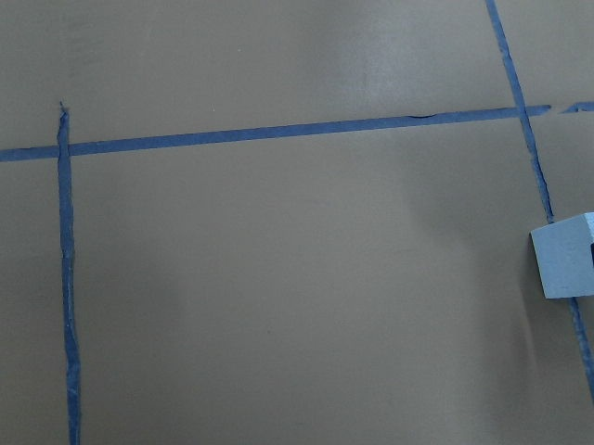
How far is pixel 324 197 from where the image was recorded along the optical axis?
0.361 meters

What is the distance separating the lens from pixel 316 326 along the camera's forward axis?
1.109 ft

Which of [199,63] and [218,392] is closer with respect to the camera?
[218,392]

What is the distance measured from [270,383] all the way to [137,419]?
0.097m

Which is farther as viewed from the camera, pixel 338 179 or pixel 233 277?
pixel 338 179

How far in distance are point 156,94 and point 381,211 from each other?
0.214 m

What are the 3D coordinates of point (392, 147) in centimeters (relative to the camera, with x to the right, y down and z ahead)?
(8.3, -6.8, 37.9)

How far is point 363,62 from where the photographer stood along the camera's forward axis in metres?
0.394

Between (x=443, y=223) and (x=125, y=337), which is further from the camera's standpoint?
(x=443, y=223)

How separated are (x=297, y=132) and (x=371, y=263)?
0.128 m

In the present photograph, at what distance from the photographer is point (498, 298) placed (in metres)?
0.364

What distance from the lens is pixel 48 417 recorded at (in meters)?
0.300

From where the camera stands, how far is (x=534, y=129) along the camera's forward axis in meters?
0.403

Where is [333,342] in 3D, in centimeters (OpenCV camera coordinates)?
(2.8, 9.2, 33.7)

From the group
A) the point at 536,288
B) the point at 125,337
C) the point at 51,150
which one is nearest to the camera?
the point at 125,337

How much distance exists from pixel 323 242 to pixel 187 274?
11.0 centimetres

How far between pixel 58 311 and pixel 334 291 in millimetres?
207

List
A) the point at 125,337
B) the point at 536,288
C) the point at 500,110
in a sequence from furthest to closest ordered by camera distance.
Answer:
the point at 500,110, the point at 536,288, the point at 125,337

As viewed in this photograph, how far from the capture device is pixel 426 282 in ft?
1.174

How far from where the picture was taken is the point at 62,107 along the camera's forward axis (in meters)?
0.348

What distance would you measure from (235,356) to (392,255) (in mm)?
149

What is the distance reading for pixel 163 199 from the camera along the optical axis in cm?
34.3

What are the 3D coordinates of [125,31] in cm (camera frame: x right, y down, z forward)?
(-14.7, -16.6, 37.0)
